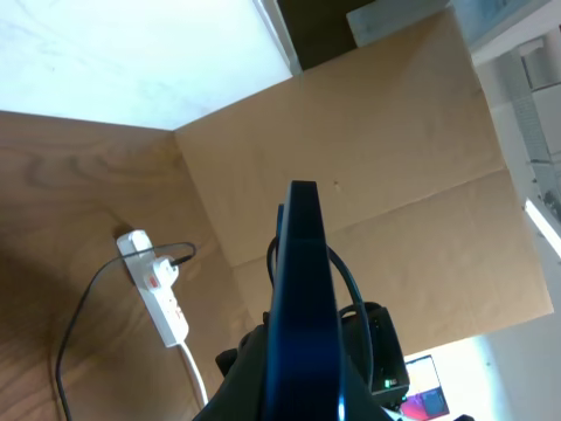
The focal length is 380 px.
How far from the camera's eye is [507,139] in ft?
10.84

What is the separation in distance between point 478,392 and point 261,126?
3802 mm

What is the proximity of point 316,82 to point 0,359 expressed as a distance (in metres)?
0.83

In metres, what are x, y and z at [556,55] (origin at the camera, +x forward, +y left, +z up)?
(2.681, -2.038, 1.142)

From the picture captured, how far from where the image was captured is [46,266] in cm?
48.6

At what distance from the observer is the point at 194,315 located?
31.43 inches

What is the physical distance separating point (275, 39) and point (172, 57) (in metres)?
0.18

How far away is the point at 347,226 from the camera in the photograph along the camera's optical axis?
101.3 centimetres

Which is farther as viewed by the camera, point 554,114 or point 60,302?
point 554,114

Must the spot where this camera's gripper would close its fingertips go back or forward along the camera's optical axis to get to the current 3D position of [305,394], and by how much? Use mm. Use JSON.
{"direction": "back", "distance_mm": 33}

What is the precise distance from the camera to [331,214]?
3.329 feet

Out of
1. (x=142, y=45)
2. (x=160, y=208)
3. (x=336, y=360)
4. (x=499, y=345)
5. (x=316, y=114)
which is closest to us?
(x=336, y=360)

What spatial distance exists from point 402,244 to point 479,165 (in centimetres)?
27.7

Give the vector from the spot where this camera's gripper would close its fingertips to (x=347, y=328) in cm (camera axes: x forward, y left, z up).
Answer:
(17.7, -4.5, -5.1)

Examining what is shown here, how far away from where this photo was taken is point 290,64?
2.791 ft

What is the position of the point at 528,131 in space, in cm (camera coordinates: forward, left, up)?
(309.1, -209.9, 66.7)

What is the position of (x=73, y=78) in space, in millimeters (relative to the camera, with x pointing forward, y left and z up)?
(494, 265, 168)

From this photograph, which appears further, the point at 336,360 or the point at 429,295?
the point at 429,295

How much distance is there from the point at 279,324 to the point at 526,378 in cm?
443.6

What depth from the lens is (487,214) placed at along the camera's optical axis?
3.094 ft

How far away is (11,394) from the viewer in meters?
0.39

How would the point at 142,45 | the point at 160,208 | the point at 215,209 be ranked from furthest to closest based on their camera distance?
the point at 215,209
the point at 160,208
the point at 142,45

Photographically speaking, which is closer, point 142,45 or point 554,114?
point 142,45

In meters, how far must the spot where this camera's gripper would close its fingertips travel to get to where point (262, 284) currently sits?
1.01

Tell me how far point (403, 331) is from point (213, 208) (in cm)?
62.5

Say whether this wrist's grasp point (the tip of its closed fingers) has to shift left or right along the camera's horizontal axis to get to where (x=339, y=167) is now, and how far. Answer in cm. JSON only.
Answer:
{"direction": "right", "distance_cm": 15.2}

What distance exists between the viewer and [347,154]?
97.8 cm
